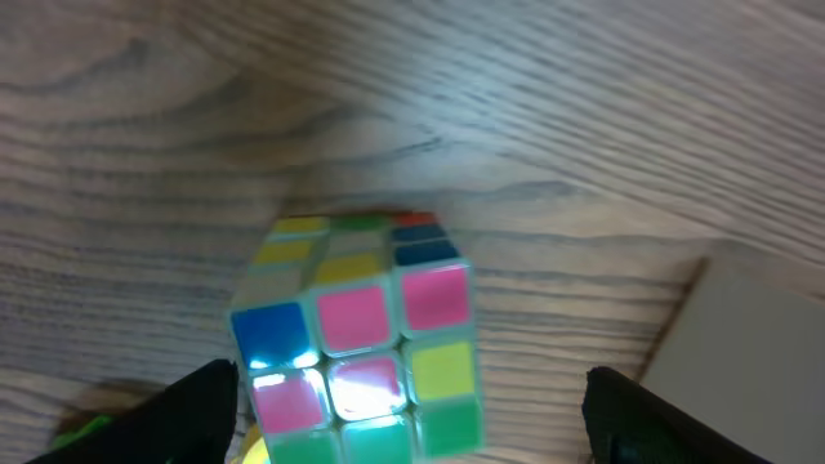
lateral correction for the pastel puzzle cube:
left
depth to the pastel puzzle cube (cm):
10
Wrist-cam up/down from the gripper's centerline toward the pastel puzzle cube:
up
